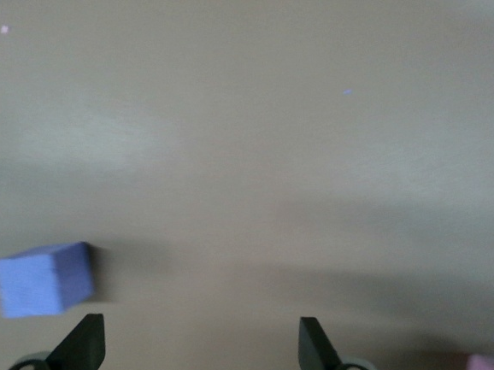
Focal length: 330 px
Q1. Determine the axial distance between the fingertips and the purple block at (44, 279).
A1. 141 millimeters

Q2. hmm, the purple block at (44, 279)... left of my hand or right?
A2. left

